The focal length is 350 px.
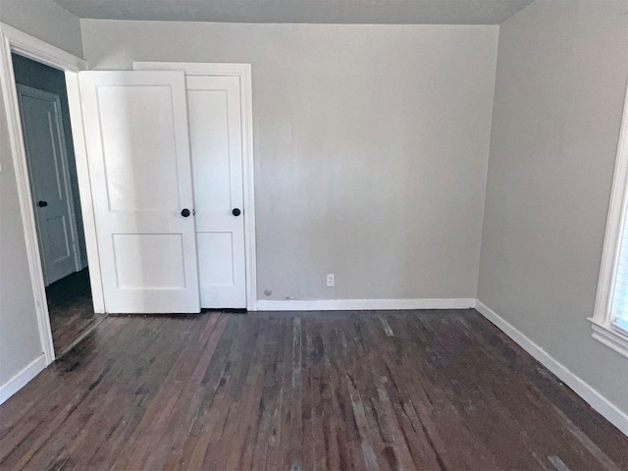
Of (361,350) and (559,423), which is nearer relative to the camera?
(559,423)

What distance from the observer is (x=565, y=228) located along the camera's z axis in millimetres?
2299

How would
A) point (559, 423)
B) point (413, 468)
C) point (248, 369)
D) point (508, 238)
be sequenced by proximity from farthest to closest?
point (508, 238)
point (248, 369)
point (559, 423)
point (413, 468)

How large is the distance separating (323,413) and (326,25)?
296 centimetres

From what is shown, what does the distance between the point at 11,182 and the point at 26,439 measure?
1.49 meters

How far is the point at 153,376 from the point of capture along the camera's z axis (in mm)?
2383

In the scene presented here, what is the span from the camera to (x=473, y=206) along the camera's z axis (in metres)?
3.32

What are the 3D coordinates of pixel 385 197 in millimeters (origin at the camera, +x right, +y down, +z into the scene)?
(662, -352, 3287)

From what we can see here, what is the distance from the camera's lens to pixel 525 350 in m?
2.70

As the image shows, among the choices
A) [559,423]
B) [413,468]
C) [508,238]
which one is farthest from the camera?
[508,238]

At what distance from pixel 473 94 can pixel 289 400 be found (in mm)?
2908

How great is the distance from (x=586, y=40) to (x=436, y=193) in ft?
4.89

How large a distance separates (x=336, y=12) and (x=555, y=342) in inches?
114

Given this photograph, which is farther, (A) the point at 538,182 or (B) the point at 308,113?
(B) the point at 308,113

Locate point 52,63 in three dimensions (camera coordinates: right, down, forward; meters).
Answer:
(-1.94, -1.28, 2.62)

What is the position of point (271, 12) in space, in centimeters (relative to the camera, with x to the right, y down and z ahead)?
(-33, -173, 274)

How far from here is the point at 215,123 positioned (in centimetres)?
313

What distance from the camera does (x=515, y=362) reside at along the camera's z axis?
2547 millimetres

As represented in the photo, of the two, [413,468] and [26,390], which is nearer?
[413,468]

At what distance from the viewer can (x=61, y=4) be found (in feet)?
8.69

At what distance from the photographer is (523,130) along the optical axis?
2723 mm

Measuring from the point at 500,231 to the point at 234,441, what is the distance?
2.61 meters

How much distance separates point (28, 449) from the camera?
5.77ft
